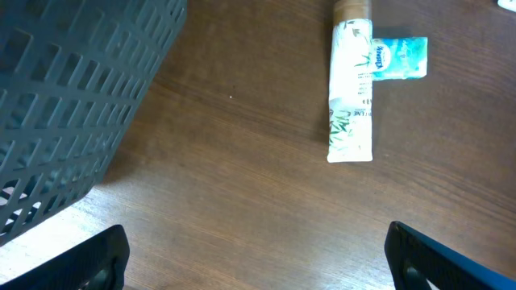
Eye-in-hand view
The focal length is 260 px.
| pre-approach gripper alignment for the teal packet (cm; use signs: + is right and up) | [+18, +3] |
| the dark grey lattice basket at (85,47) sideways correction (cm; count right as positive) | -13 |
| the tube at (350,68) z-depth (cm) | 33 |
| lateral correction for the tube at (350,68) | right |
| wrist image vertical delta from the gripper's centerline to the dark grey lattice basket (cm; positive means up) | +5 |
| the teal packet depth from viewpoint (cm) | 34 |
| forward reach from fingertips to the dark grey lattice basket (cm) | 14 |
